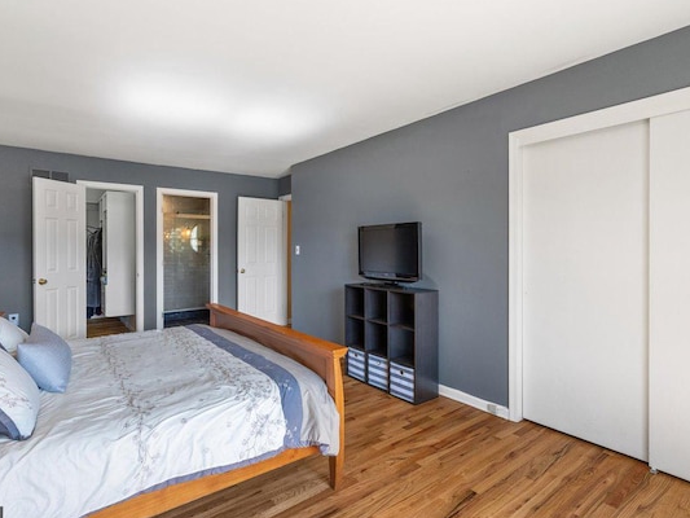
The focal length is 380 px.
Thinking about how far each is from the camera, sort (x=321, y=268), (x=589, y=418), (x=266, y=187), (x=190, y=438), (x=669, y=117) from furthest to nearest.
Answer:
(x=266, y=187), (x=321, y=268), (x=589, y=418), (x=669, y=117), (x=190, y=438)

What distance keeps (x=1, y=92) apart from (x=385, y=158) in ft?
10.3

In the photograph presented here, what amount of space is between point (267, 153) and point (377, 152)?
54.7 inches

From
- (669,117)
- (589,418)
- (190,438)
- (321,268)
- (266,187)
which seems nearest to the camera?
(190,438)

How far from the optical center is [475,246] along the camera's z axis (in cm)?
304

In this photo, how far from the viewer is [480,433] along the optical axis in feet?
8.66

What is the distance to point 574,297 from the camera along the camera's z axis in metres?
2.60

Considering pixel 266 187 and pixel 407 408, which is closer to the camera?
pixel 407 408

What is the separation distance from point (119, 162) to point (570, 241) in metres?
4.96

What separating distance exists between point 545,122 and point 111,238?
6.03m

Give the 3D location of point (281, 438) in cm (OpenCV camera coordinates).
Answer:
(-30, 85, 177)

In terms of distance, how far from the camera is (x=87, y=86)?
8.42 feet

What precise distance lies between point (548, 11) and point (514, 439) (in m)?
2.50

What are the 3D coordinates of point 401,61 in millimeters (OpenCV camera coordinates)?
(349, -1226, 2380)

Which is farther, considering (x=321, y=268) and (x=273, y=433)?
(x=321, y=268)

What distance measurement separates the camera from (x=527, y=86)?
273 centimetres

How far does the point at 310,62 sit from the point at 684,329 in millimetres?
2597

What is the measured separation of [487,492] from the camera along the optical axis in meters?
2.00

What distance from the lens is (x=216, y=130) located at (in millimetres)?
3569

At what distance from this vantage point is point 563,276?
264cm

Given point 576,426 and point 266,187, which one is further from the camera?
point 266,187

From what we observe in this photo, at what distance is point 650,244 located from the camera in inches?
87.5

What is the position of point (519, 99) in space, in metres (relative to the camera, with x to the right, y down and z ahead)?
(1.24, -1.14, 2.77)
